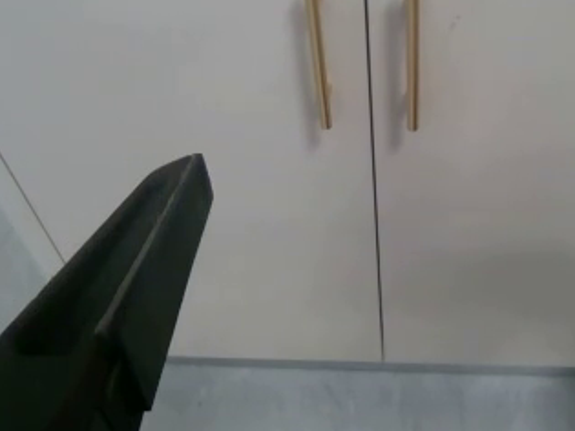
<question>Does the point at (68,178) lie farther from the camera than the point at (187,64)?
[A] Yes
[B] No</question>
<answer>A</answer>
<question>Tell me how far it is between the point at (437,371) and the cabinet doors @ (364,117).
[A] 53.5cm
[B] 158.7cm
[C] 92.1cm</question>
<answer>A</answer>
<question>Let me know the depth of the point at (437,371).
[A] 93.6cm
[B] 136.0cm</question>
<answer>A</answer>
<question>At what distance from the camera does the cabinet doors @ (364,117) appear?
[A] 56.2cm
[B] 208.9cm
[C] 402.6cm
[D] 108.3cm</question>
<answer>A</answer>
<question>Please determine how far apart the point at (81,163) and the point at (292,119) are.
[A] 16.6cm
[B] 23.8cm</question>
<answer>B</answer>
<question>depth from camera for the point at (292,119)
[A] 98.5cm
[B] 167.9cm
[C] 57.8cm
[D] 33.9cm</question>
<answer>C</answer>
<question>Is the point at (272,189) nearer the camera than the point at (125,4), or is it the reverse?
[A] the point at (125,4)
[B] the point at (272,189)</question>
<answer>A</answer>
